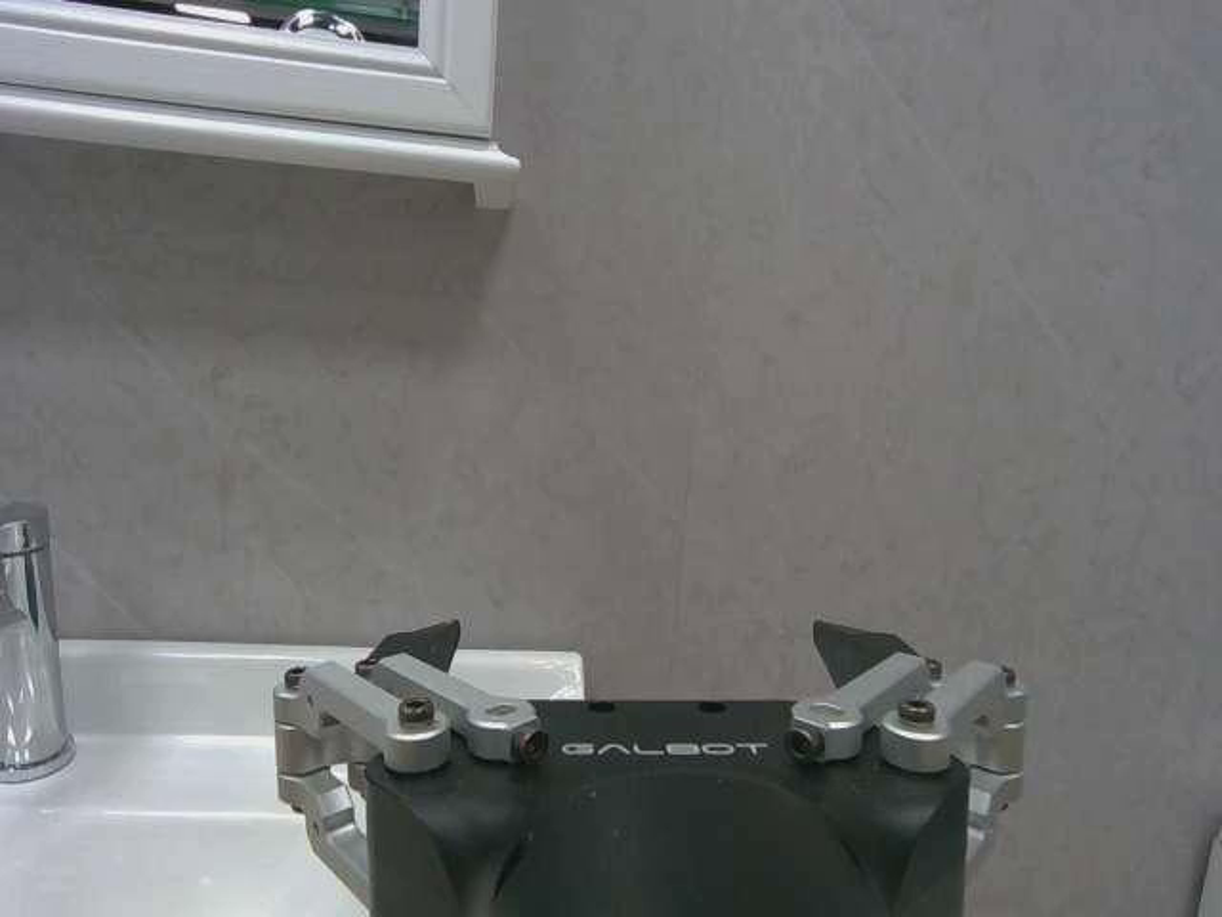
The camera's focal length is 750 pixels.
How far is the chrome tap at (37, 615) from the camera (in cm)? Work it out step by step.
Real span: about 19.5 cm
Edge pixels: (37, 505), (37, 778)
Apparent span = 778 - 505 = 273 px
Distance from the camera = focal length * real span / apparent span = 750 * 19.5 / 273 = 53.6 cm
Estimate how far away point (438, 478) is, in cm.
61.3
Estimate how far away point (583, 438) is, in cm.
62.5
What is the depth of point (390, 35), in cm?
47.6
